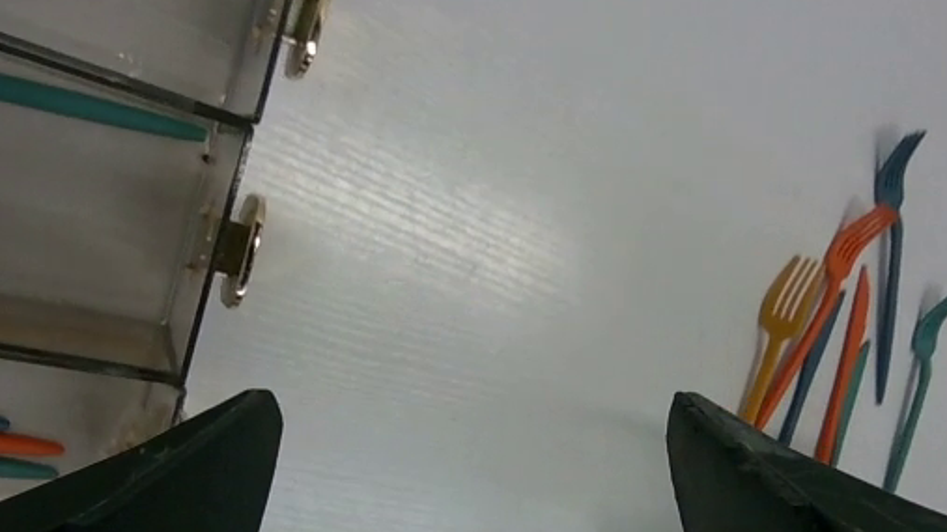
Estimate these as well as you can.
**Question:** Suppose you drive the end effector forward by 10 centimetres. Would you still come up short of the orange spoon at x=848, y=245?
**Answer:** yes

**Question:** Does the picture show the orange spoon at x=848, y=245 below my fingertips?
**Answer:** no

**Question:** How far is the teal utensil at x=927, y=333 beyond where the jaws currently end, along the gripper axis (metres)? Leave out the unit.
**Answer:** 0.215

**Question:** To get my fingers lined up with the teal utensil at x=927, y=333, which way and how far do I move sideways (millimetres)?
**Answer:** 288 to the right

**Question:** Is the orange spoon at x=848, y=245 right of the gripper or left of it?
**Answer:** right

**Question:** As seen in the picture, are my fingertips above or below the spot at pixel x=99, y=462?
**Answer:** above

